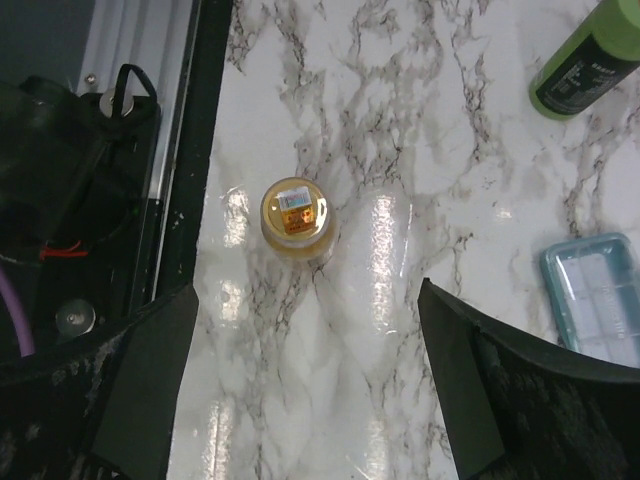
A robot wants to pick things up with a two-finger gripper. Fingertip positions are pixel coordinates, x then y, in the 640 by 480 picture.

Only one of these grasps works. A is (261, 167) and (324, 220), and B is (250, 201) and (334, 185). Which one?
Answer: B

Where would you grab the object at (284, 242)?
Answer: [[248, 241], [346, 208]]

